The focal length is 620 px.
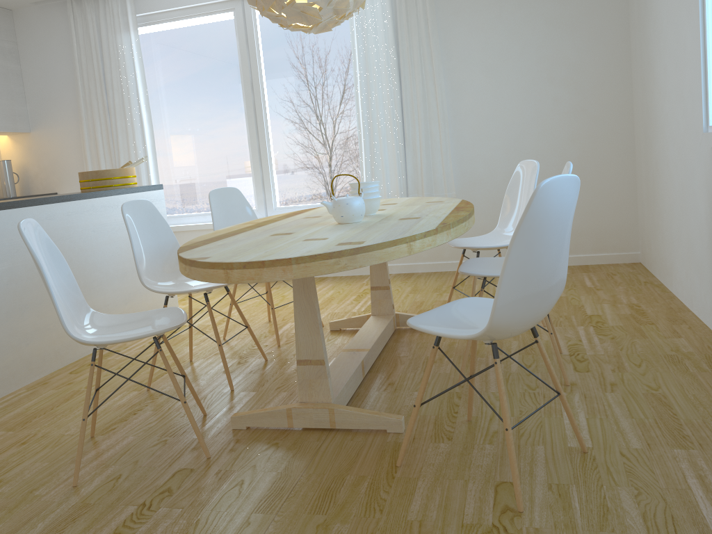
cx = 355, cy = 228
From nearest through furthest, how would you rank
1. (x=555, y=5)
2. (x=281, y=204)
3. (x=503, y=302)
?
(x=503, y=302), (x=555, y=5), (x=281, y=204)

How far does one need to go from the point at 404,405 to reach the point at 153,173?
12.9 feet

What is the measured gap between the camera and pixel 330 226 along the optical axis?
2584 millimetres

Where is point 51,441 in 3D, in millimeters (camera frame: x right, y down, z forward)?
(-1214, 848, 2450)

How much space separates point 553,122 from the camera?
4.76m

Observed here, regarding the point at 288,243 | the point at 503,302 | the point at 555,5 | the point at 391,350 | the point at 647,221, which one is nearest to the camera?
the point at 503,302

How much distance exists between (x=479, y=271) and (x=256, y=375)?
119 centimetres

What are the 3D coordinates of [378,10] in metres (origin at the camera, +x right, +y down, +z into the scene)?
(0.18, -1.74, 4.91)

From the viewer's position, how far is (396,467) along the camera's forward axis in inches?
78.0

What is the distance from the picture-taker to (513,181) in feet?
11.7

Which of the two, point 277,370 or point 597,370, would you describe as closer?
point 597,370

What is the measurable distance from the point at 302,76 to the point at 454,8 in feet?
4.56

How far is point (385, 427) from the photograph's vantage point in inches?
88.0

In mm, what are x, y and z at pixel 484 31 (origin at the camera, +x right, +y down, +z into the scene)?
(1001, -1534, 4804)

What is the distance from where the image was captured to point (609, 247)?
4784 millimetres

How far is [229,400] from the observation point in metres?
2.70

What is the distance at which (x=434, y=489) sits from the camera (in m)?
1.83

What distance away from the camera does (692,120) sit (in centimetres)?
310

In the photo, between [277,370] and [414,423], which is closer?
[414,423]

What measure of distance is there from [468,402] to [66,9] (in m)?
5.34

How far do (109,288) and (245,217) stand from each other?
97 cm

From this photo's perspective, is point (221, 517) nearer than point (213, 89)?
Yes

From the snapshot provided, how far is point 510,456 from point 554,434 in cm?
47
